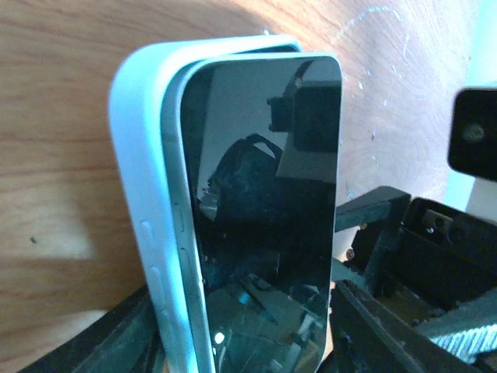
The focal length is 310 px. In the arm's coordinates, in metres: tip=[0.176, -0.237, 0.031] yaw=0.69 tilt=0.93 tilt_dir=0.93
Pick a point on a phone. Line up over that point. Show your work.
Phone: pixel (234, 210)
Going straight down, the gripper lands at: (250, 298)
Error right in the image ~ -0.014 m
Error up in the image ~ 0.033 m
Image right, in the arm's axes = (cos(yaw), sin(yaw)) = (cos(0.69), sin(0.69)) = (0.771, 0.637)
Image up, in the arm's axes = (-sin(yaw), cos(yaw)) = (-0.637, 0.771)
Move = error right * image right + error up * image up = -0.014 * (0.771, 0.637) + 0.033 * (-0.637, 0.771) = (-0.032, 0.017) m
Target = tip + move = (0.176, -0.237) + (-0.032, 0.017) = (0.144, -0.220) m
Distance to move = sqrt((-0.032)**2 + 0.017**2) = 0.036 m
Already lined up (within 0.02 m)? 0.036 >= 0.02, so no
